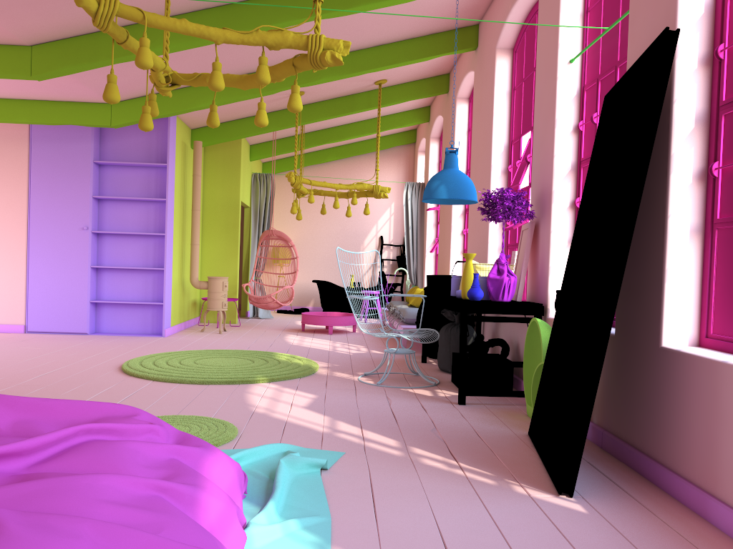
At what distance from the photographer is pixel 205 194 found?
10.7 metres

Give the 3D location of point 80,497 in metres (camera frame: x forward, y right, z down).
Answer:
(1.80, -0.81, 0.61)

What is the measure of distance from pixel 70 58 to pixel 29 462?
4727mm

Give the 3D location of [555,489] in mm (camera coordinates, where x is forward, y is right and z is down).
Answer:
(3100, 921, 1015)

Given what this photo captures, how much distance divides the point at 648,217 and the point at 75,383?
14.8 feet

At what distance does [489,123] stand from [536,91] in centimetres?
171

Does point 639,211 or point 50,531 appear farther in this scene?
point 639,211

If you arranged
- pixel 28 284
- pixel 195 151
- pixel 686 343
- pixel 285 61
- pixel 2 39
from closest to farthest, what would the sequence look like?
pixel 686 343, pixel 285 61, pixel 2 39, pixel 28 284, pixel 195 151

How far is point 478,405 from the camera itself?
4.96m

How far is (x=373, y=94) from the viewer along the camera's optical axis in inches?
389

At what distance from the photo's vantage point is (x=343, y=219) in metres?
14.1

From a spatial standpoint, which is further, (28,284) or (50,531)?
(28,284)

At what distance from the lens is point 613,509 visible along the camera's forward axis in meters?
2.87

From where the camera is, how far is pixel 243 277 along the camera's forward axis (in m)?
12.2

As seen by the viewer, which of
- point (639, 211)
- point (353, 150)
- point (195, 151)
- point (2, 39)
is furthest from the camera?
point (353, 150)

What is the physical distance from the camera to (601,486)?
125 inches

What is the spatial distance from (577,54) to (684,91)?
194 centimetres

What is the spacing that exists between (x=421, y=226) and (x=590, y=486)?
30.7 ft

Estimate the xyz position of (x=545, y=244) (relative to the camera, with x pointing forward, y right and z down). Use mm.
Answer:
(5101, 1441, -298)

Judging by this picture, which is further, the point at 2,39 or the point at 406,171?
the point at 406,171

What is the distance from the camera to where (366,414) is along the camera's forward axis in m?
4.55

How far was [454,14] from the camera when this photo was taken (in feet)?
24.2

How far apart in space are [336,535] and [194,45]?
4.84m
